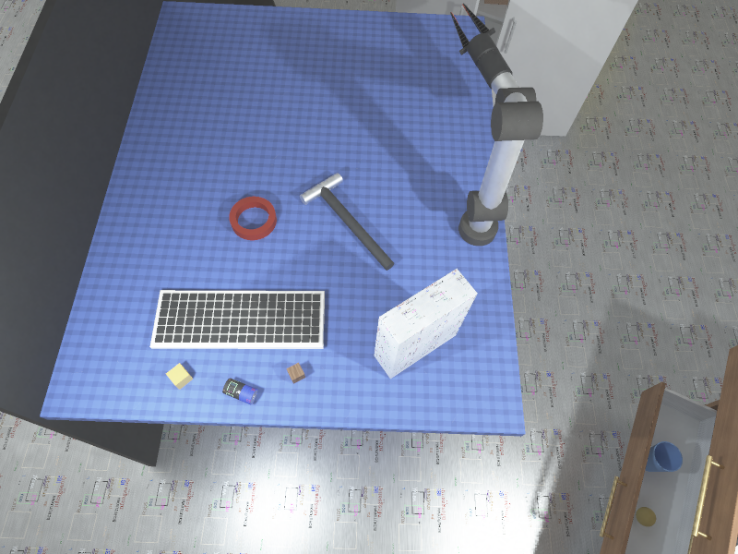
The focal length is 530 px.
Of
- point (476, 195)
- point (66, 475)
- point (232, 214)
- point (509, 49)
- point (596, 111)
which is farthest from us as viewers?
point (596, 111)

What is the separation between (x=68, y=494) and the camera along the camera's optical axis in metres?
1.637

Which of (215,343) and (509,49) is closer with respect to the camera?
(215,343)

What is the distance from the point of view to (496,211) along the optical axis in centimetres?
114.9

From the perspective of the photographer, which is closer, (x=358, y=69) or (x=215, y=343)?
(x=215, y=343)

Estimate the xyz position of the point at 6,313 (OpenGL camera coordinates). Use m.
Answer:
(-0.637, -0.064, -0.941)

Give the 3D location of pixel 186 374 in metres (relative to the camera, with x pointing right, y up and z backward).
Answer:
(-0.362, -0.194, -1.063)

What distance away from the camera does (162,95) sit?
1427mm

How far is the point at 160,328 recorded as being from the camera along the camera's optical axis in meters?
1.121

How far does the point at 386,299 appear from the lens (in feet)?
3.889

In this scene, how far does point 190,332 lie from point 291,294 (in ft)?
0.733

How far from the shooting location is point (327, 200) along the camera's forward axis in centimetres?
127.2

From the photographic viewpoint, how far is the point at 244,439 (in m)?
1.724

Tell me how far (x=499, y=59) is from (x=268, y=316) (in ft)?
2.581

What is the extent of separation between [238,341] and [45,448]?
103.4 cm

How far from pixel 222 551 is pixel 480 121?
143.5cm

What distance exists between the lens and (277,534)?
5.272 feet
